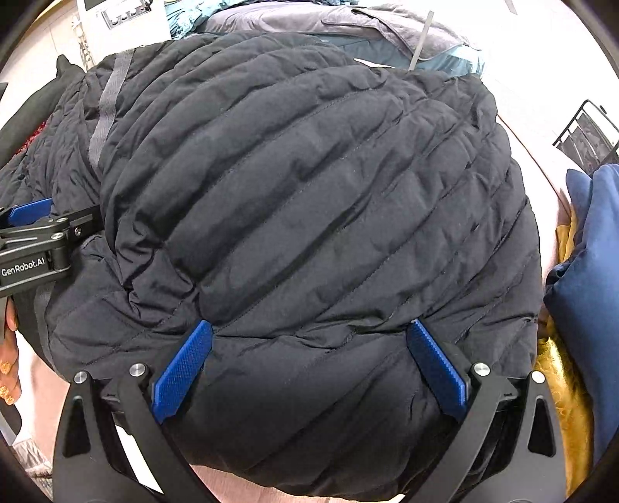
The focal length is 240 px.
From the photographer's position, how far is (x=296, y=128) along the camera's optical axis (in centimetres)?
8.8

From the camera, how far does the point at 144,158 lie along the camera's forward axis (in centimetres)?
8.4

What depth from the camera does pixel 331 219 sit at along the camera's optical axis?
0.088 meters

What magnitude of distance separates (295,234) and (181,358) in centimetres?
6.3

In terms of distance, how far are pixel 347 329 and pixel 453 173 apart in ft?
0.282

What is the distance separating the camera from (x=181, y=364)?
68 millimetres

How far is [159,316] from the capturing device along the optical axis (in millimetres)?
92

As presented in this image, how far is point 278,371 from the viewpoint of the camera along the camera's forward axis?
0.264 feet

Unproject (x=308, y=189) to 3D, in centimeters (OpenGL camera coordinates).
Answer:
(0.1, 2.4, -9.0)

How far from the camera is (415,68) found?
0.443 m

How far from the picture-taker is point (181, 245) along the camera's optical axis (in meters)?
0.088

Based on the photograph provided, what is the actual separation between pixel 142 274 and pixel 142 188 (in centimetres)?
4.0

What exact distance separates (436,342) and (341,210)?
63 mm

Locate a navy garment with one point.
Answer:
(588,278)

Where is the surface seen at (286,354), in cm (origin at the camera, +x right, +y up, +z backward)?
(-0.8, -4.0, -8.5)
